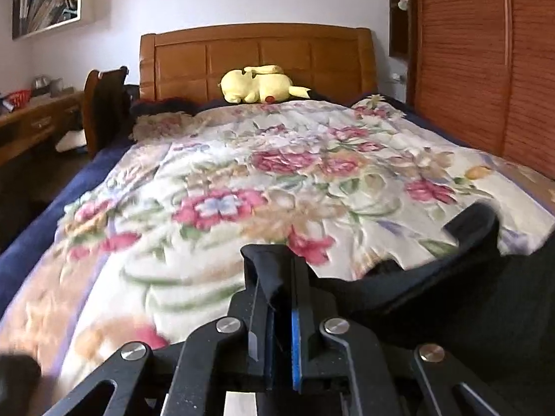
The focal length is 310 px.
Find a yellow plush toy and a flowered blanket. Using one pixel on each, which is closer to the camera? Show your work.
Yellow plush toy: pixel (265, 84), depth ≈ 147.2 cm
Flowered blanket: pixel (356, 187), depth ≈ 71.0 cm
Comparison: 71.0 < 147.2
Answer: flowered blanket
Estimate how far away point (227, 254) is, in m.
0.486
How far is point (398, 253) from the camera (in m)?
0.475
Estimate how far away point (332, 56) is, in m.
1.654
